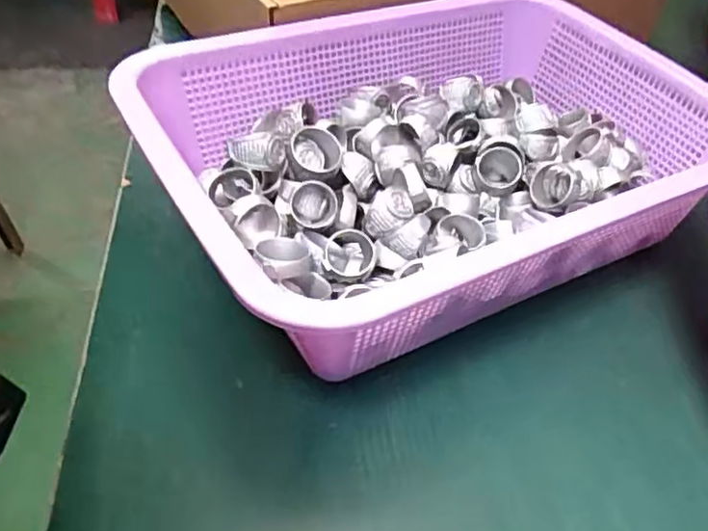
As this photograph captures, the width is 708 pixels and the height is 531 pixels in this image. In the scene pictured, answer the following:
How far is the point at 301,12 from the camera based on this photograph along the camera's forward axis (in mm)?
417

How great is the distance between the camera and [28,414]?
143.7 cm

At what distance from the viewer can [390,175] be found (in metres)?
0.359

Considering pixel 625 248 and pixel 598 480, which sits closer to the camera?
pixel 598 480

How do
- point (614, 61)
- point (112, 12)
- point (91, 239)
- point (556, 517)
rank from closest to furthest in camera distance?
point (556, 517) → point (614, 61) → point (91, 239) → point (112, 12)

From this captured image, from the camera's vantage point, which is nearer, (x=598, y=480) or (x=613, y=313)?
(x=598, y=480)

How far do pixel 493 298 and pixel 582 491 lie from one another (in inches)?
4.01

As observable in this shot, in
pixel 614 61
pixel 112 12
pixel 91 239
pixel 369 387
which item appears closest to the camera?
pixel 369 387

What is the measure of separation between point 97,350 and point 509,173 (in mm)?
244

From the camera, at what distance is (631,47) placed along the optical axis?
16.11 inches

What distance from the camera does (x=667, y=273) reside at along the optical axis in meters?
0.370

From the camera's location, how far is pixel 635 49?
40.6 cm

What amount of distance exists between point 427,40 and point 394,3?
0.108 feet

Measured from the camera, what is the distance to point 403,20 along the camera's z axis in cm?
42.0

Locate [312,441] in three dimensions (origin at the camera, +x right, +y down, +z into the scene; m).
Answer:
(-0.018, 0.081, 0.284)

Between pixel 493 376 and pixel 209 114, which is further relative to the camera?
pixel 209 114

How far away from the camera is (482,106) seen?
40.3 cm

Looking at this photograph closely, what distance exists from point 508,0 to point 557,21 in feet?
0.123

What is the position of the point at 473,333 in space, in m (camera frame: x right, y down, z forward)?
(0.063, 0.036, 0.325)

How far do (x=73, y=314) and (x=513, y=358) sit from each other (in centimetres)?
126.1

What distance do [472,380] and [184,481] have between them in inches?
5.55

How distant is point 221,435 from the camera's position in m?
0.288

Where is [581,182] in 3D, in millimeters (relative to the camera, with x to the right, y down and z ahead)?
(124, -44, 339)
